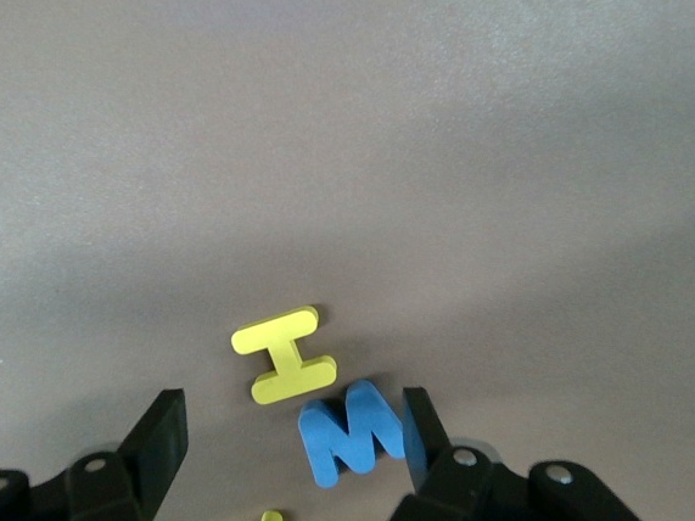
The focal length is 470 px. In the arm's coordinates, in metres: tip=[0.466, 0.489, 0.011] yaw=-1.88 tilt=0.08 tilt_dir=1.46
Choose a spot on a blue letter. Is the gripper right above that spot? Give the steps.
Blue letter: at (373, 420)
Where the gripper would land: (296, 394)
Gap right in the image ≈ 0.027 m
Gap up in the image ≈ -0.010 m
Image right, in the arm's axes = (cos(yaw), sin(yaw)) = (cos(-1.88), sin(-1.88)) = (-0.304, -0.953)
Image up, in the arm's axes = (-sin(yaw), cos(yaw)) = (0.953, -0.304)
Move = gap right × image right + gap up × image up = 0.027 × (-0.304, -0.953) + (-0.010) × (0.953, -0.304) = (-0.018, -0.023) m
Target = tip + move = (0.466, 0.489) + (-0.018, -0.023) = (0.448, 0.466) m
Length of the move = √((-0.018)² + (-0.023)²) = 0.029 m
Lined up (within 0.02 m)? 0.029 ≥ 0.02, so no
